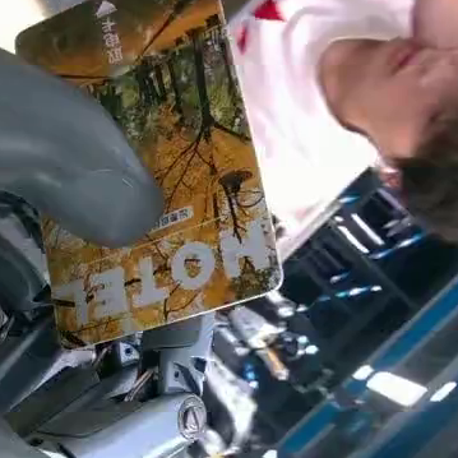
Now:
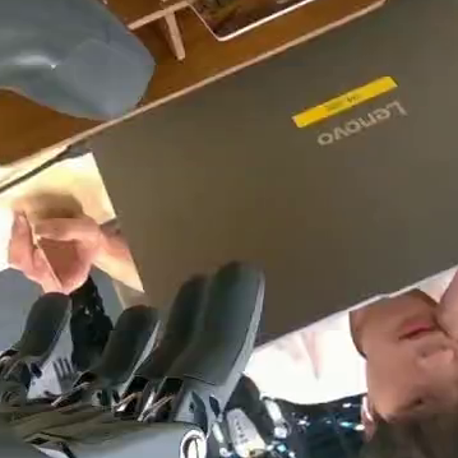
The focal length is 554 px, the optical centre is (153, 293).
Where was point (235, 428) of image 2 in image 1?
[242, 324]
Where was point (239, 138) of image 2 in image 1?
out of view
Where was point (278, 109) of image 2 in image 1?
out of view
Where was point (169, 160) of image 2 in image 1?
out of view
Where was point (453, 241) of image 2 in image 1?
out of view
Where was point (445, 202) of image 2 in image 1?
out of view
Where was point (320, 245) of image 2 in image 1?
out of view
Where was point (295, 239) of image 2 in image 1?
out of view
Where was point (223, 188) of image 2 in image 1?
out of view
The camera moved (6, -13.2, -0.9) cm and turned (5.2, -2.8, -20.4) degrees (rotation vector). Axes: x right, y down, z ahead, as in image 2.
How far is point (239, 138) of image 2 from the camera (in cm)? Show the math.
Match in image 1: out of view, so can't triangulate
Depth ≈ 39.5 cm
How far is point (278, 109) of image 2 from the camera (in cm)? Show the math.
Match in image 1: out of view, so can't triangulate
Depth ≈ 39.8 cm
